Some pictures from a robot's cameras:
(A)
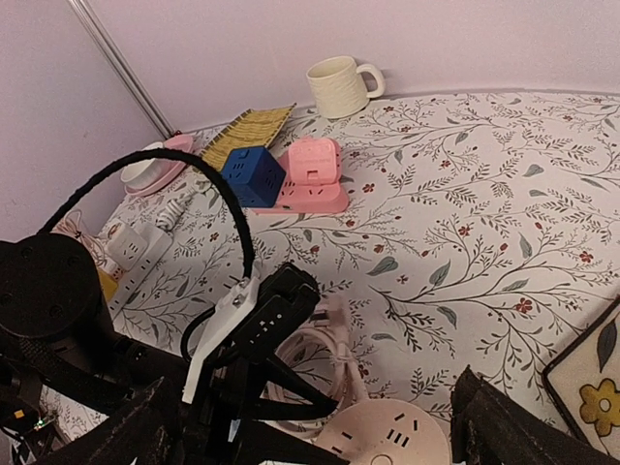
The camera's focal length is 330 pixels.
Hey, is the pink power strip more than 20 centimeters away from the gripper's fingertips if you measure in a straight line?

Yes.

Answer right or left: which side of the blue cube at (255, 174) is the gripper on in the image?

Right.

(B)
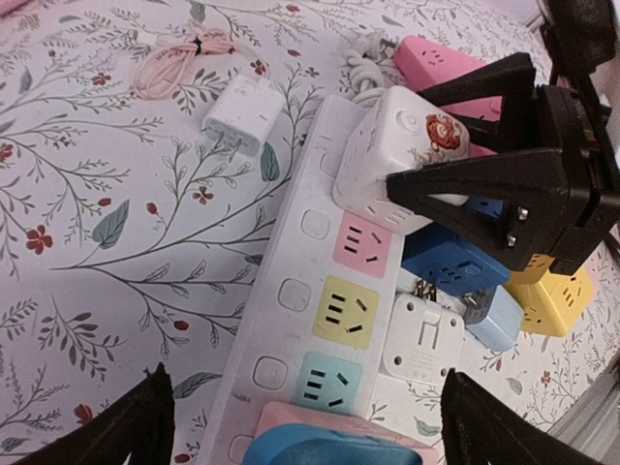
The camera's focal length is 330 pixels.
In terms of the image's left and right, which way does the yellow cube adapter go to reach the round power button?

Left.

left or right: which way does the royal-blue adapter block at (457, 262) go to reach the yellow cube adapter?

Right.

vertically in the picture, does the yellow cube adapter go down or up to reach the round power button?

Up.

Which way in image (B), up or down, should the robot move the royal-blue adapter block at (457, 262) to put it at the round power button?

Up.

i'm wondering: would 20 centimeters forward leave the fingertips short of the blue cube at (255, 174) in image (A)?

Yes.

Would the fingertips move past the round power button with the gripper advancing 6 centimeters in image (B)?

No.

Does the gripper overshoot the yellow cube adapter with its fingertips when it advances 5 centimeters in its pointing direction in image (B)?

No.

